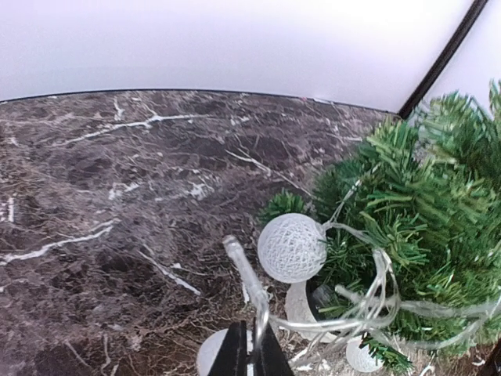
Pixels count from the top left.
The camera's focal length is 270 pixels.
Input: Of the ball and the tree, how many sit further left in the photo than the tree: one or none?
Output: one
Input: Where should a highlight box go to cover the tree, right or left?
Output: right
